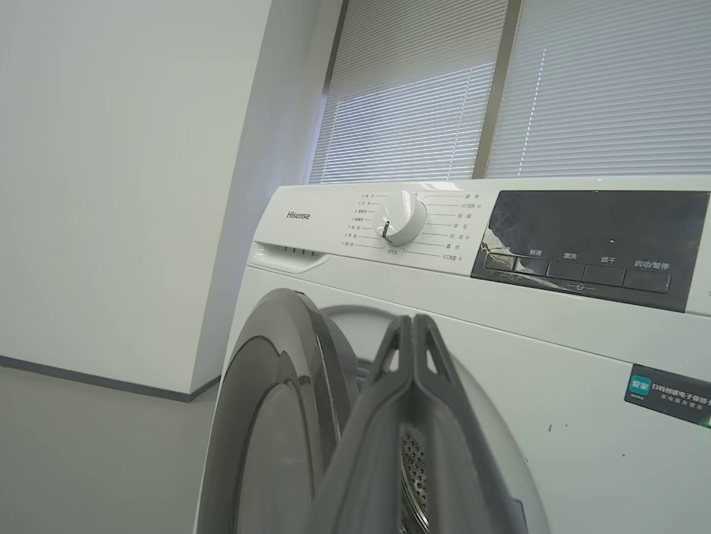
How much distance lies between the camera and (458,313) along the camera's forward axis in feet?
0.90

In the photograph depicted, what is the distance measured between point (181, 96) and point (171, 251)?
54.7cm

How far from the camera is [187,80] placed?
1.34 metres

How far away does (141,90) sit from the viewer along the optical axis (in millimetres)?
1322

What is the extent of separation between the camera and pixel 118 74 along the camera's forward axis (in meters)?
1.31

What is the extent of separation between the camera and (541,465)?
20.9cm

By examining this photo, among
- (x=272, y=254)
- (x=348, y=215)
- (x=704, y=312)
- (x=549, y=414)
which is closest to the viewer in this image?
(x=704, y=312)

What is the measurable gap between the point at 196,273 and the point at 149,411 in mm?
535

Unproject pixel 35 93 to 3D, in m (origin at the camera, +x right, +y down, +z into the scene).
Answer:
(-1.053, -0.571, 1.272)

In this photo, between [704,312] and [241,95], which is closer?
[704,312]

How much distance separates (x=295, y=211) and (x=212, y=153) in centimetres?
107.7

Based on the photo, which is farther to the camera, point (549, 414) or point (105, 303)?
point (105, 303)

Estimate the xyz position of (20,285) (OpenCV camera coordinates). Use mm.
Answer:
(-1125, 61, 1318)

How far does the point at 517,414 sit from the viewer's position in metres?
0.23

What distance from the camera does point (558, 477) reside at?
20.1 cm

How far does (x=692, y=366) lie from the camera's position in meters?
0.17

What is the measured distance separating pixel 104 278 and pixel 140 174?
15.11 inches

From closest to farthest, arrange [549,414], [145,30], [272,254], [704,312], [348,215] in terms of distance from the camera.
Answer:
[704,312] < [549,414] < [348,215] < [272,254] < [145,30]

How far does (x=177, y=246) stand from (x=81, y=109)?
54.2cm

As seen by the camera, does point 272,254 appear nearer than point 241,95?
Yes

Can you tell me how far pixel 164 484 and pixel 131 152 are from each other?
106.2 centimetres

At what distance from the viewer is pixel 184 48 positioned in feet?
4.41

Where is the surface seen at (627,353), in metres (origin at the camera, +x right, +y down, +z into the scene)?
(0.158, 0.051, 0.193)
